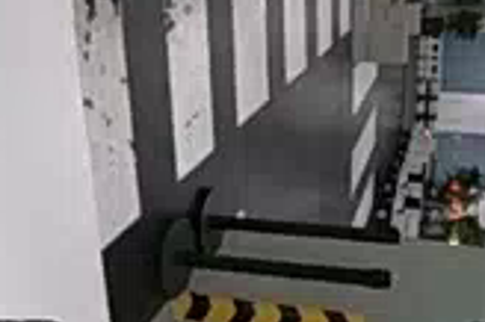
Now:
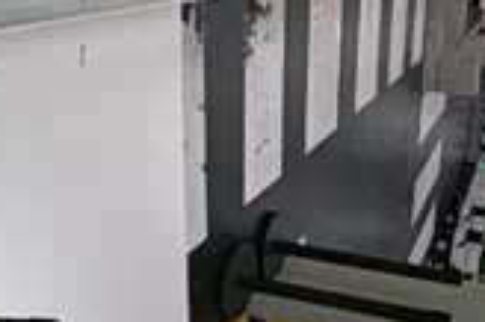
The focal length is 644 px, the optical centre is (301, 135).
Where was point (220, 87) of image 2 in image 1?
[142, 61]
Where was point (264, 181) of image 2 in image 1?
[197, 156]
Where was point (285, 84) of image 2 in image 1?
[211, 56]
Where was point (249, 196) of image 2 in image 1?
[182, 171]
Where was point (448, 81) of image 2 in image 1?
[377, 48]
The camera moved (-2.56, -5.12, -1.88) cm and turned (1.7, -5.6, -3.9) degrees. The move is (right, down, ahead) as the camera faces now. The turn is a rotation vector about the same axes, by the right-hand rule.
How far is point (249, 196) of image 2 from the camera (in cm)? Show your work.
Same point in image 1: (182, 171)
Lens distortion: small
Without the rotation = (182, 171) rotated by (-1.7, 5.6, 3.9) degrees = (243, 184)
Parallax in y = 184 - 196 = -12 px
Pixels from centre = 184 - 135 = 49 px
Depth = (focal length × move down - pixels from centre × move ahead) / parallax = (644 × (-5.12) - 49 × (-1.88)) / (-12) = (-3297.28 - (-92.12)) / (-12) = -3205.16 / (-12) = 267.1 cm
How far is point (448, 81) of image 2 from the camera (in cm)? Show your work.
Same point in image 1: (377, 48)
Lens distortion: small
Without the rotation = (377, 48) rotated by (-1.7, 5.6, 3.9) degrees = (447, 74)
Parallax in y = 74 - 81 = -7 px, too small to triangulate
Depth ≈ 668.2 cm
